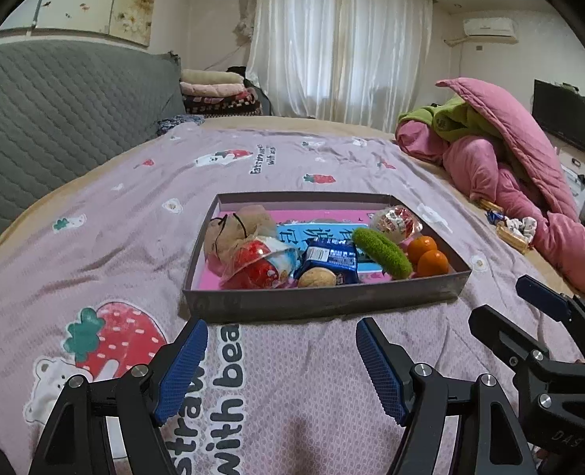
### Is the spot at pixel (377,64) nearer to the camera than the spot at pixel (262,234), or the other way round?
spot at pixel (262,234)

### Compute the depth of the spot at pixel (186,371) in camera coordinates. [m] Just the number.
0.081

### Order the spot at pixel (446,317) and the spot at pixel (201,216) by distance to the camera: which is closest?
spot at pixel (446,317)

### camera distance: the spot at pixel (429,254) less than the spot at pixel (153,100)? True or false?
true

### Determine the distance from the spot at pixel (262,234) to the spot at pixel (446,317). [m] Just the number.
0.212

